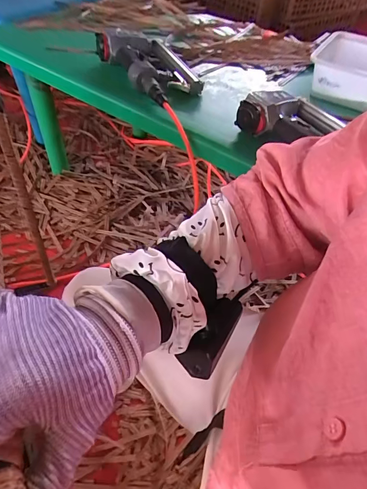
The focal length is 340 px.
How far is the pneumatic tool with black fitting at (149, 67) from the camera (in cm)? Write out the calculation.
Opposite edges: (112, 29), (192, 95)
Physical size ≈ 21.7 cm
Size in the image = √((192 - 112)² + (95 - 29)²) = 104 px
Depth = focal length × physical size / size in the image = 340 × 21.7 / 104 = 70.9 cm
